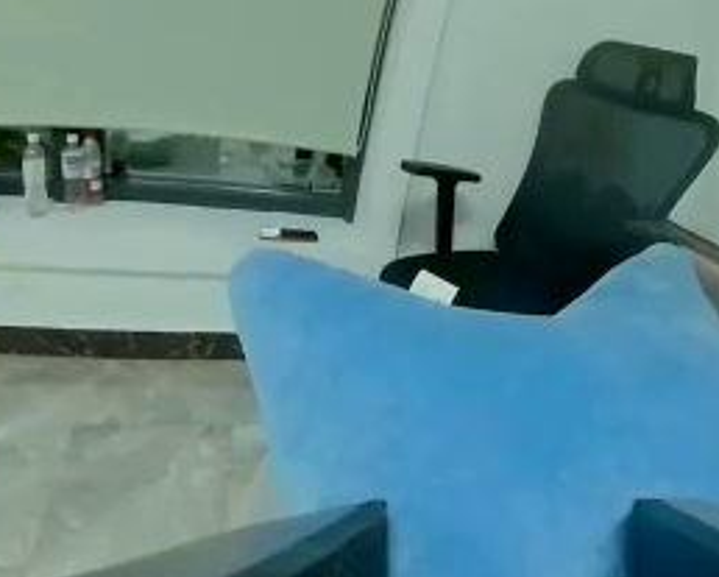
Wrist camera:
Need depth of the point at (464, 550) from the camera. Measure in cm. Tell me briefly.
Looks like 10 centimetres.
i need the depth for the point at (530, 129)
Measure in cm. Tell me briefly.
About 110 centimetres from the camera.
How far does the camera sit from the point at (592, 160)? Measure in cm. Tell me briefly.
Looks like 96 centimetres.
How far is the point at (594, 255) from where the picture was taken? Measure in cm. Tell me briefly.
94 centimetres or so.
Which is nearer to the camera, would you say: the point at (706, 229) or the point at (224, 561)? Answer in a sentence.
The point at (224, 561) is the nearer one.
Distance, the point at (530, 129) to the point at (224, 561)? Measure in cm. Tell me briefly.
Roughly 125 centimetres.
Using depth, how far is the point at (464, 550) from the point at (592, 160)? Measure in cm. Tell me briefly.
roughly 111 centimetres
Please estimate how far the point at (594, 255) lies from the point at (661, 157). Measure in cm. Tell me briefly.
Somewhere around 31 centimetres.
